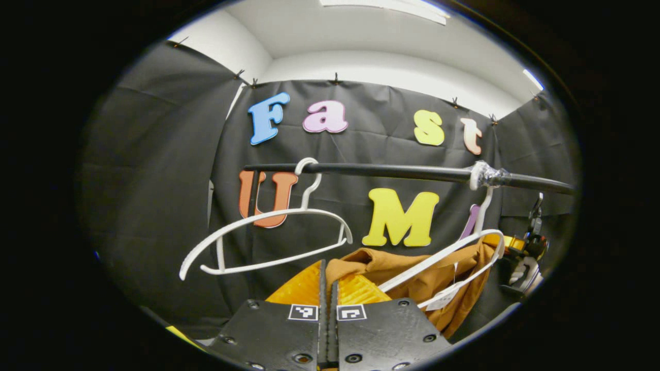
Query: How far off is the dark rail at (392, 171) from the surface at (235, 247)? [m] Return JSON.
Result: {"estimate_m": 0.835}
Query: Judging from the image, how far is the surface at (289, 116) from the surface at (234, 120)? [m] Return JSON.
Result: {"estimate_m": 0.317}
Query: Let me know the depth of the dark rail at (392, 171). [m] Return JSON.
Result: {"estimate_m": 0.182}
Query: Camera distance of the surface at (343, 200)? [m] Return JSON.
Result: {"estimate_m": 0.676}
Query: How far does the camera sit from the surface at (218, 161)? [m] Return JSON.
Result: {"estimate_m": 0.700}
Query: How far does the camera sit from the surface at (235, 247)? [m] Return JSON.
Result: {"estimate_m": 0.689}
